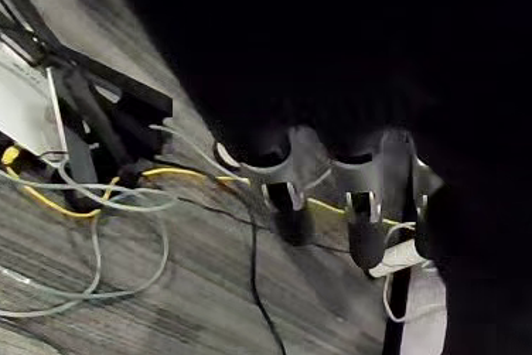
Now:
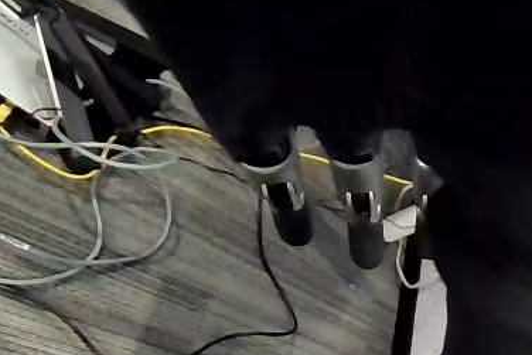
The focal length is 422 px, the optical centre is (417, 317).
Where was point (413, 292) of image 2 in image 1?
[399, 326]
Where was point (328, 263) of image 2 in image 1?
[318, 298]
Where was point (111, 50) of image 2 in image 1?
[116, 98]
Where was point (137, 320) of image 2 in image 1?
[131, 351]
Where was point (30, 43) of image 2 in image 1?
[41, 91]
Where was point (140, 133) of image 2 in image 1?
[141, 175]
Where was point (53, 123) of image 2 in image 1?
[59, 166]
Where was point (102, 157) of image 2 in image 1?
[104, 198]
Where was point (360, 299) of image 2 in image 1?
[347, 332]
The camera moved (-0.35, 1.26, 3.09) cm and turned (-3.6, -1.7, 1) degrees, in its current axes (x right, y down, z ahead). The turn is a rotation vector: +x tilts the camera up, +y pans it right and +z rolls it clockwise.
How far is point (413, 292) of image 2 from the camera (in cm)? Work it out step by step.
Same point in image 1: (399, 326)
Lens distortion: small
With the camera's turn undone = (399, 326) rotated by (3.6, 1.7, -1) degrees = (411, 300)
Parallax in y = 300 - 292 = 8 px, too small to triangulate
Depth ≈ 90.7 cm
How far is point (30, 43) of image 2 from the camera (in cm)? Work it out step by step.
Same point in image 1: (41, 91)
Lens distortion: too large to triangulate
Depth ≈ 45.6 cm
